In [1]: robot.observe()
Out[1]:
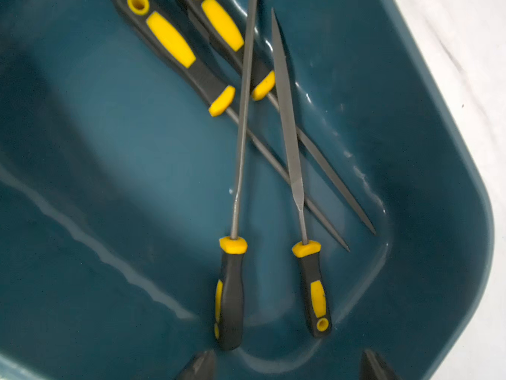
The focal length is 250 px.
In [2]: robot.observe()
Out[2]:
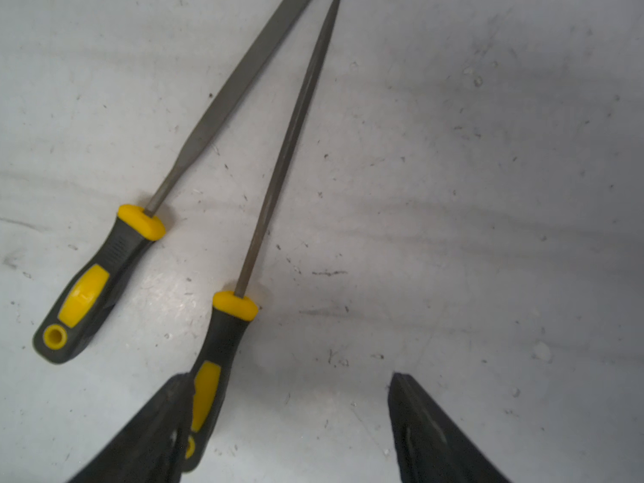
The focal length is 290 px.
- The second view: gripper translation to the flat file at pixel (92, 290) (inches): left: 3, up: 1, forward: 1
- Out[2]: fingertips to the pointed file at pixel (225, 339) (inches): 1
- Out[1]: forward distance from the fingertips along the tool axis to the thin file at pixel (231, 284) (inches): 2
